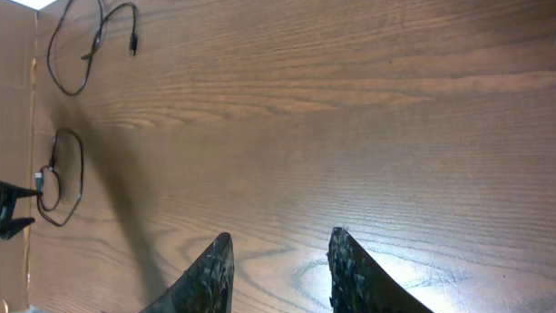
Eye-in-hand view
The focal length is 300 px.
the spot at (315, 161) distance to camera = 0.378 meters
straight-line distance the spot at (473, 143) to the spot at (315, 161) = 0.171 meters
range to the spot at (503, 123) = 0.283 meters
farther one between the spot at (199, 217) and the spot at (400, 116) = the spot at (199, 217)
the spot at (385, 16) compared to the spot at (209, 267), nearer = the spot at (209, 267)
